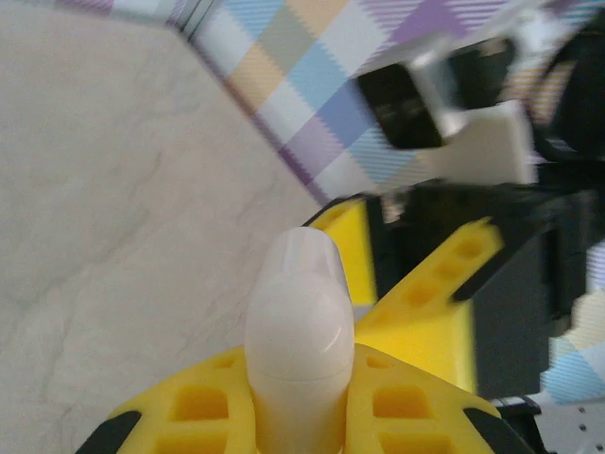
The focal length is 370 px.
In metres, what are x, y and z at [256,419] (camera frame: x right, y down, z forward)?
(-0.008, 0.037, 0.072)

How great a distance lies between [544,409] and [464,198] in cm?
34.8

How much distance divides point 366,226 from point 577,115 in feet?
0.363

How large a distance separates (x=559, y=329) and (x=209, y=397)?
12.6 cm

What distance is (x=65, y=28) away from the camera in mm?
466

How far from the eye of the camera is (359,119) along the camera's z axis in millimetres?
658

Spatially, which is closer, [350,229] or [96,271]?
[350,229]

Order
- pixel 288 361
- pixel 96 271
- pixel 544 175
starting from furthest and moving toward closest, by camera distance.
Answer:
pixel 96 271 > pixel 544 175 > pixel 288 361

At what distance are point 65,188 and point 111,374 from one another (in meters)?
0.175

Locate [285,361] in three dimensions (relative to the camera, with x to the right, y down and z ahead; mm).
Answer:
(-2, 24, 67)

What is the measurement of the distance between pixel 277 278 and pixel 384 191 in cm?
63.2

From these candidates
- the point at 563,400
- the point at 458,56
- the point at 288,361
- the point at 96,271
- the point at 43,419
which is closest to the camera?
the point at 288,361

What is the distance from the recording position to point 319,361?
6.7 cm

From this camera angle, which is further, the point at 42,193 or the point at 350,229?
the point at 42,193

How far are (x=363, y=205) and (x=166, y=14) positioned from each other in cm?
66.2

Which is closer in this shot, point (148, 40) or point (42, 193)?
point (42, 193)

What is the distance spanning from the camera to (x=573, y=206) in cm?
12.4

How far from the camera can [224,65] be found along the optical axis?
0.729m

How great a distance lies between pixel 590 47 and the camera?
0.163 m

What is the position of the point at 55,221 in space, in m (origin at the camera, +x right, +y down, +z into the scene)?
(-0.207, -0.006, 0.315)

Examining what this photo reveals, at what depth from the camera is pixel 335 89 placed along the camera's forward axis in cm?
65.7

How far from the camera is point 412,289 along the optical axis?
0.118m

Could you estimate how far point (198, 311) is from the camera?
36.1cm
